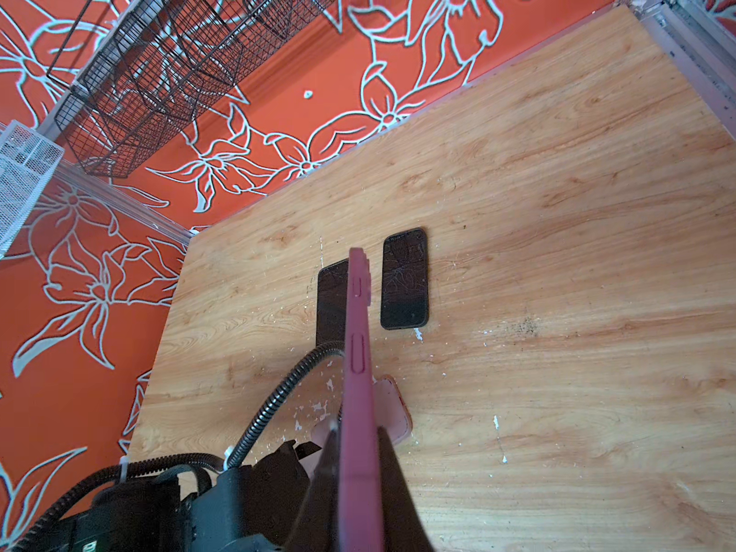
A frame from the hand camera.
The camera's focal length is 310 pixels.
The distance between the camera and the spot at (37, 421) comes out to sixty-two centimetres.
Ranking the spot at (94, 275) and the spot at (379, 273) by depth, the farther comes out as the spot at (94, 275).
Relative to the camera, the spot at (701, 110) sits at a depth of thirty-six centimetres.
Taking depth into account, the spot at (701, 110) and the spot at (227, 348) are eighty centimetres apart.
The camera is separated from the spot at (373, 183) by sixty-one centimetres.
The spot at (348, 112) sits sixty-five centimetres from the camera.
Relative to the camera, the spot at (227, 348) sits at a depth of sixty-five centimetres.
